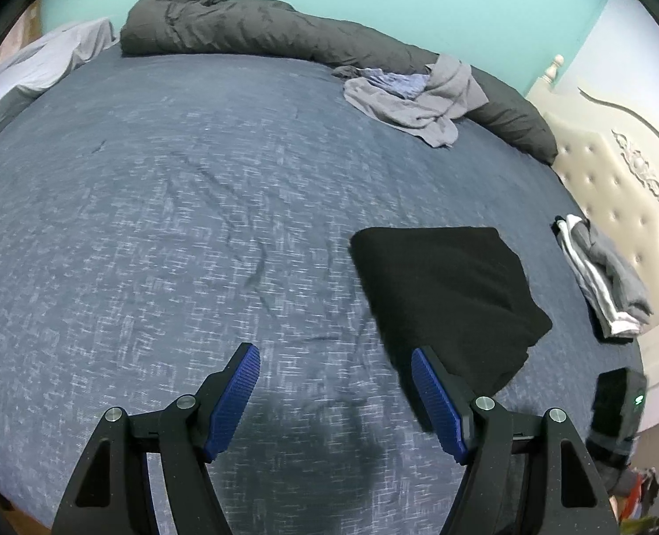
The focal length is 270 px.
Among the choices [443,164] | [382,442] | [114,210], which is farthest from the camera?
[443,164]

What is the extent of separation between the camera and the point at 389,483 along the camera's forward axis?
17.8cm

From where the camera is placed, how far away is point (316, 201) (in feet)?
1.087

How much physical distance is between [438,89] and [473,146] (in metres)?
0.214

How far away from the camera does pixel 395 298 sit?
0.851 ft

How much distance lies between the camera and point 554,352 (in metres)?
0.344

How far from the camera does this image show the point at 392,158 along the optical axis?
0.452 meters

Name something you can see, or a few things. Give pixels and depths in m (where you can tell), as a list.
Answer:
- folded black garment (445,300): 0.270 m
- rolled dark duvet (255,31)
- cream headboard (621,194)
- blue bedspread (157,238): 0.238 m

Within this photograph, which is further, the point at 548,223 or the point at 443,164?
the point at 548,223

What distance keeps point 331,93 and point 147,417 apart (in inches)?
26.47

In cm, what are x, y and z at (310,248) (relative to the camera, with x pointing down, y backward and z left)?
(-2.1, -29.5, 2.1)

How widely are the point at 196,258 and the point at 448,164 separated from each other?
526 mm

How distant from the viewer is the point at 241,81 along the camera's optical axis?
0.471m

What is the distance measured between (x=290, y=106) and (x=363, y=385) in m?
0.488

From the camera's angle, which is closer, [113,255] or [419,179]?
[113,255]

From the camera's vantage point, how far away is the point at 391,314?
257 millimetres

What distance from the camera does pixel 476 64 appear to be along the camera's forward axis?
2.791 feet

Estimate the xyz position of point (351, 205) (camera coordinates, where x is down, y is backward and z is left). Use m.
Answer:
(-0.082, -0.348, -0.029)
